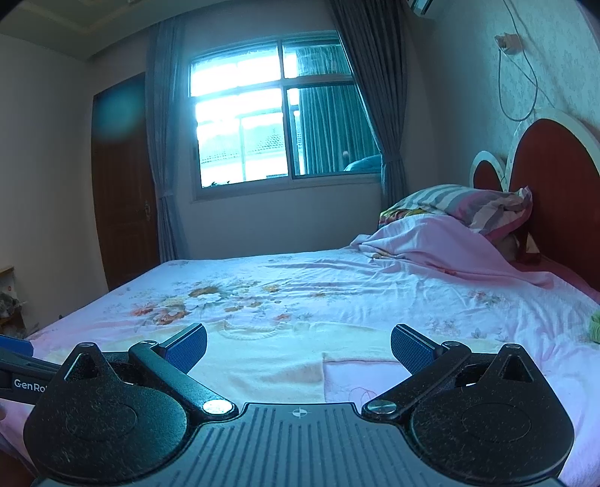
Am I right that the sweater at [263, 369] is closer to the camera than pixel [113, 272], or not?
yes

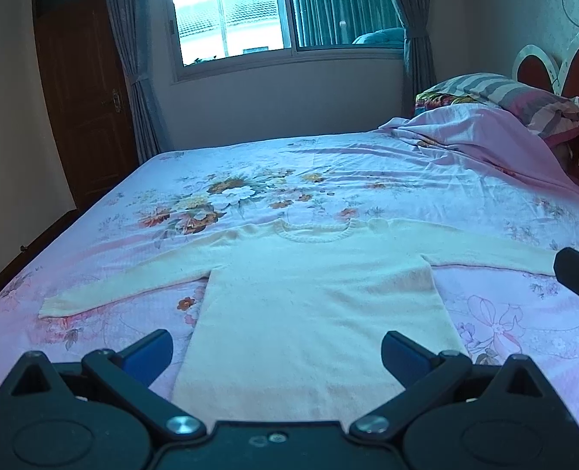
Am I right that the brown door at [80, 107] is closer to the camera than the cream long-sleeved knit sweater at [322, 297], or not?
no

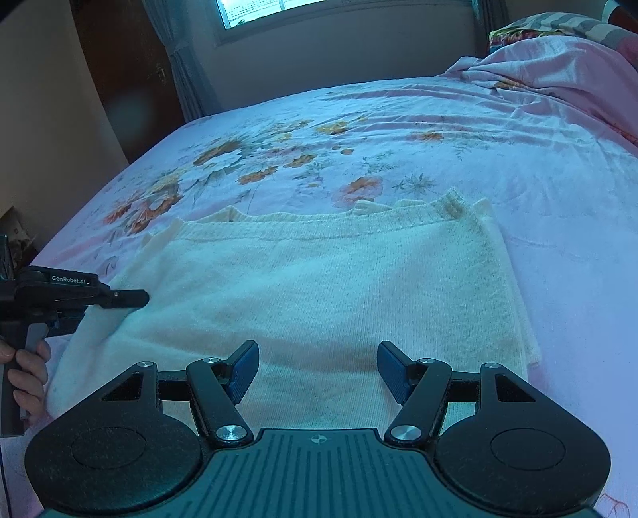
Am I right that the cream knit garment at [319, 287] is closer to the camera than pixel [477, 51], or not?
yes

